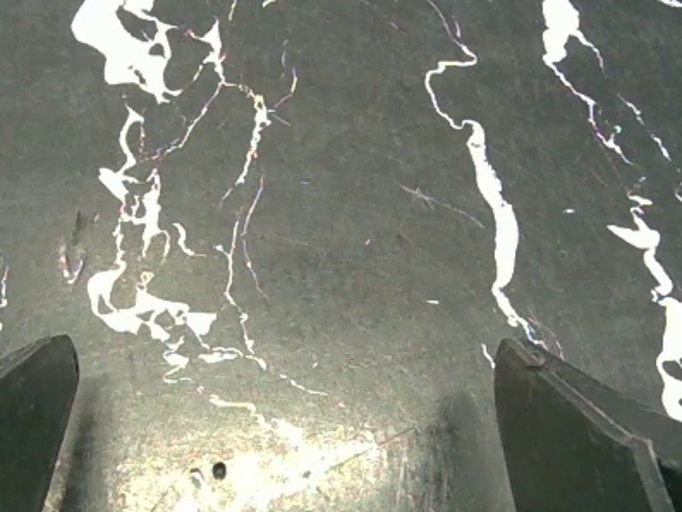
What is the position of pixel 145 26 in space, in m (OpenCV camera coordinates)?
(-0.055, -0.064, 0.206)

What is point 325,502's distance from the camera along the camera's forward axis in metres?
0.163

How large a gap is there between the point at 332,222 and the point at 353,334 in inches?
1.17

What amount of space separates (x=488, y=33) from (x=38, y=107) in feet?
0.420

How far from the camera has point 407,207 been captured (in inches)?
7.65

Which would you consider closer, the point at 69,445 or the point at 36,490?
the point at 36,490

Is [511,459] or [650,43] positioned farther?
[650,43]

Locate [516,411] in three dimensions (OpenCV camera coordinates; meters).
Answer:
(0.032, 0.028, 0.136)

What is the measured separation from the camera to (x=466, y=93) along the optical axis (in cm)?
21.0

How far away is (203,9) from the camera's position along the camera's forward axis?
0.211m

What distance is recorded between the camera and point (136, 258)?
0.180 metres

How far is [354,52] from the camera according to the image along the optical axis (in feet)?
0.694

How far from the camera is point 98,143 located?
191 mm

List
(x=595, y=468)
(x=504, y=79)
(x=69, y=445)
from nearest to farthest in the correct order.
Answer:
(x=595, y=468), (x=69, y=445), (x=504, y=79)

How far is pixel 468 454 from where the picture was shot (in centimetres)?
17.1

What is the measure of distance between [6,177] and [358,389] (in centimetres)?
10.2

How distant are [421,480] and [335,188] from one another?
7.6 cm

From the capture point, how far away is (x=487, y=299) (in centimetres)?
18.7

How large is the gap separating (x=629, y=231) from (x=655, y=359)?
1.38 inches

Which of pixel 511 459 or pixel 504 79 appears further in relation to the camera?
pixel 504 79

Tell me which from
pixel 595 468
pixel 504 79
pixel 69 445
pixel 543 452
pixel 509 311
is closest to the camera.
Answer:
pixel 595 468

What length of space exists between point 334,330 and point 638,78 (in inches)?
4.72

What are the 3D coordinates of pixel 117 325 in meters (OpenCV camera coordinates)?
(-0.053, 0.016, 0.173)
